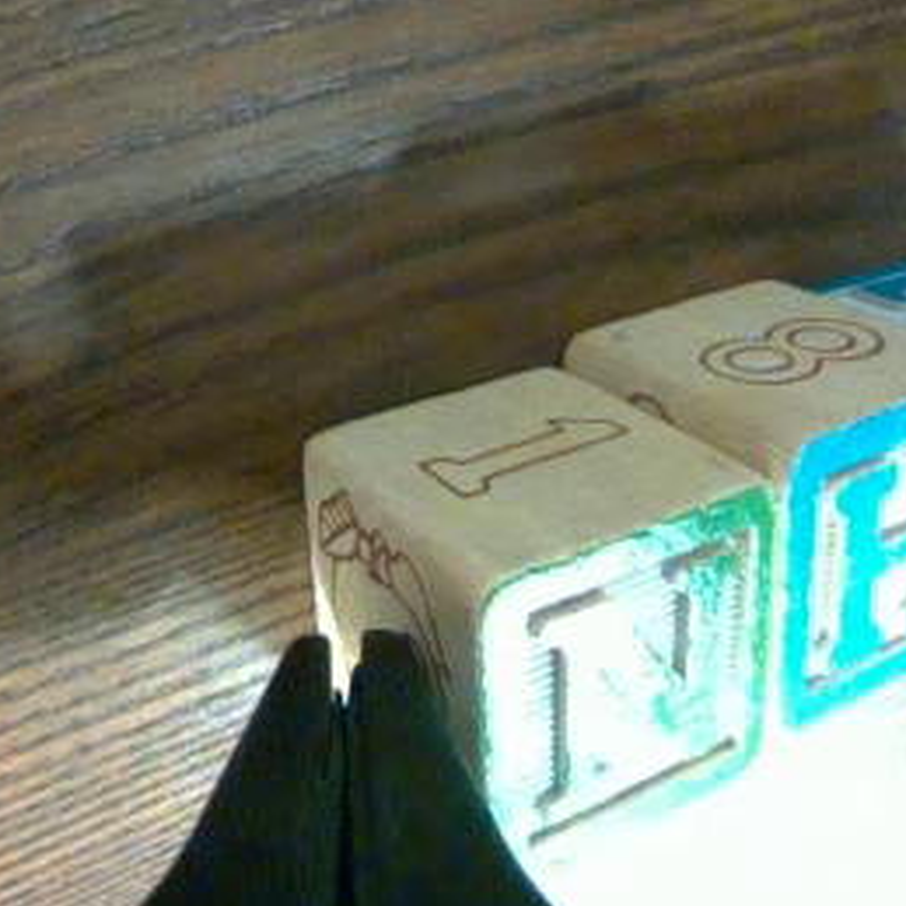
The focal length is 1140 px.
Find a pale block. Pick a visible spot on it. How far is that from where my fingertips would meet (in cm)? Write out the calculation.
Where the fingertips would meet: pixel (345, 695), depth ≈ 9.5 cm
Pale block: pixel (543, 536), depth ≈ 8.7 cm
Ahead = object depth − fingertip depth = 8.7 − 9.5 = -0.8 cm
Right of the fingertips ≈ 1.5 cm
Down from the fingertips ≈ -1.5 cm
Straight-line distance = √(ahead² + right² + down²) = √((-0.8)² + 1.5² + (-1.5)²) = 2.3 cm
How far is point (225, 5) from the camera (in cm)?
9.3
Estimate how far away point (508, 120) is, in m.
0.11
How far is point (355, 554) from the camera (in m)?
0.10
